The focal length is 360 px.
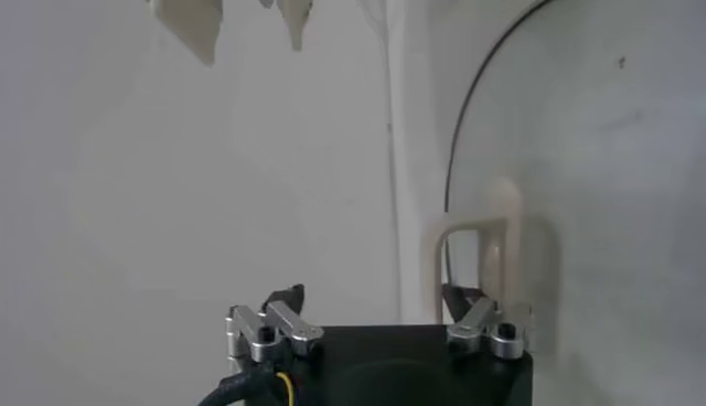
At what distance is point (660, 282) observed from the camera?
0.136m

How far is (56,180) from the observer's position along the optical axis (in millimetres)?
502

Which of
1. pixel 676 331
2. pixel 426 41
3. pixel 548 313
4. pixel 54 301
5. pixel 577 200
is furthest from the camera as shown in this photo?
pixel 54 301

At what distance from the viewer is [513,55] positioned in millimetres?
215

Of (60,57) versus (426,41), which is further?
(60,57)

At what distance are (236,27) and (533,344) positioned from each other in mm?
522

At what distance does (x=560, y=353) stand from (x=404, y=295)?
367 mm

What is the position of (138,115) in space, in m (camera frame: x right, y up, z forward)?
(-0.306, 0.128, 0.505)

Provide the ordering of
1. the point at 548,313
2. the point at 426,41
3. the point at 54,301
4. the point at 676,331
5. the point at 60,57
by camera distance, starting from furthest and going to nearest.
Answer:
1. the point at 54,301
2. the point at 60,57
3. the point at 426,41
4. the point at 548,313
5. the point at 676,331

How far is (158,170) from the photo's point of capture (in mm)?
518

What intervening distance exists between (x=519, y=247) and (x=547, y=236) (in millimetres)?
55

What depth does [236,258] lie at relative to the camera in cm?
55.0

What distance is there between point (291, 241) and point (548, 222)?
0.417 meters

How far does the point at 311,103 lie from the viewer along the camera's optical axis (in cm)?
53.5

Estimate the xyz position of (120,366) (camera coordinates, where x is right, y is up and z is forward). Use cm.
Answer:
(-36.1, -24.5, 54.9)

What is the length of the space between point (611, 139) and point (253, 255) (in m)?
0.493

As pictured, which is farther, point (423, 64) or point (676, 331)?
point (423, 64)

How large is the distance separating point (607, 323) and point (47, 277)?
66.4 cm

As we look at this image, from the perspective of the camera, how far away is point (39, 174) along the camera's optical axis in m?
0.499

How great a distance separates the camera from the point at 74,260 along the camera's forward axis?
0.519 meters

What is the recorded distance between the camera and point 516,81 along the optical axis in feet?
0.704

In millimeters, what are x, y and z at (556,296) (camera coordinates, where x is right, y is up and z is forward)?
(108, -48, 195)

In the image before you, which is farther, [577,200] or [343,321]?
[343,321]
